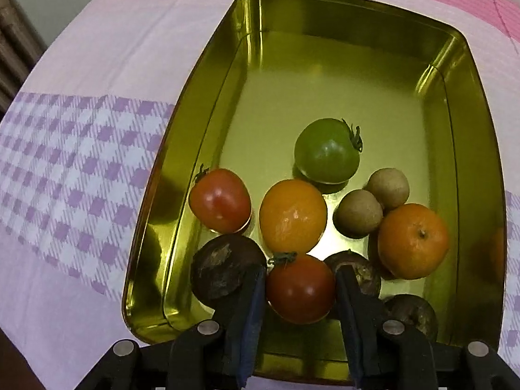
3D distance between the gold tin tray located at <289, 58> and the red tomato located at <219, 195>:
5.0 in
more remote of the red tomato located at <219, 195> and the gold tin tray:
the gold tin tray
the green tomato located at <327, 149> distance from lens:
5.8 in
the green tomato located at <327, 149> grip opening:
1.4 in
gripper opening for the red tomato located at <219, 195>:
1.3 in
